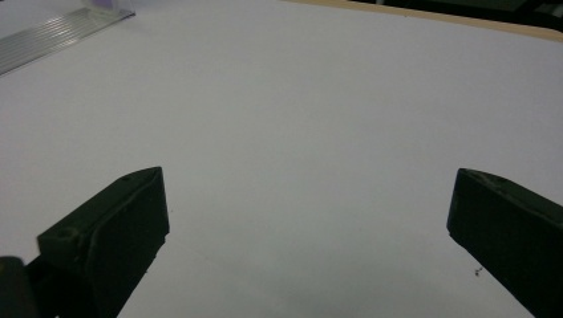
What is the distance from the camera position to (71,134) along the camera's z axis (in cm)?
24.2

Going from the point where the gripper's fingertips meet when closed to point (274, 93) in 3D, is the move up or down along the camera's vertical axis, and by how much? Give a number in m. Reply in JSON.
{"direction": "up", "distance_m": 0.068}

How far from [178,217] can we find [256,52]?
0.215m

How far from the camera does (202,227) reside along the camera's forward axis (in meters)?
0.178

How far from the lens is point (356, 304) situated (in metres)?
0.145

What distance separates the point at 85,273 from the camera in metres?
0.055

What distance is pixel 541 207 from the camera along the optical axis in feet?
0.197

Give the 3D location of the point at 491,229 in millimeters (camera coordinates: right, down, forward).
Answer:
(50, 17, 68)

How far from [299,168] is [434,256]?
0.098 m

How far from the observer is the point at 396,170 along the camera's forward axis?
0.203 metres

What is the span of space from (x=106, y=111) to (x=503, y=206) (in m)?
0.291

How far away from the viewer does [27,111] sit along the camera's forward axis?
265 millimetres

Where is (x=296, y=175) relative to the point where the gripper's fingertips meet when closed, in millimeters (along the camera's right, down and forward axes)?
(2, 5, 91)

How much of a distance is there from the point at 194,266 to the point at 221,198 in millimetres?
47

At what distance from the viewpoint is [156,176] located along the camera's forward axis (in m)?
0.080

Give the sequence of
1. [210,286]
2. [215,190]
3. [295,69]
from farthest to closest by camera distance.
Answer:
1. [295,69]
2. [215,190]
3. [210,286]

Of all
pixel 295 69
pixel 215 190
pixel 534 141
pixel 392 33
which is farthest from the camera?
pixel 392 33

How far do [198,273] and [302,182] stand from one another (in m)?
0.086

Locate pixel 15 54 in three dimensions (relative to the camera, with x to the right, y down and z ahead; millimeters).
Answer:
(-316, -123, 342)

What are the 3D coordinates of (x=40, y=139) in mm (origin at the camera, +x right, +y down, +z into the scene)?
(-200, -16, 238)

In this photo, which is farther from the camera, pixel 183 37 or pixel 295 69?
pixel 183 37

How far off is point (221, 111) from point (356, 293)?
0.587 feet

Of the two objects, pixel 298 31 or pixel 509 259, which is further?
pixel 298 31

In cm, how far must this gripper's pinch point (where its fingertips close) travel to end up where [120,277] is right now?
6.9

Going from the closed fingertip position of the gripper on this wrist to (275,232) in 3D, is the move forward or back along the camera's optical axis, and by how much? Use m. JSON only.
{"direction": "forward", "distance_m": 0.061}

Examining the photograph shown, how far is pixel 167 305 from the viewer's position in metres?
0.148
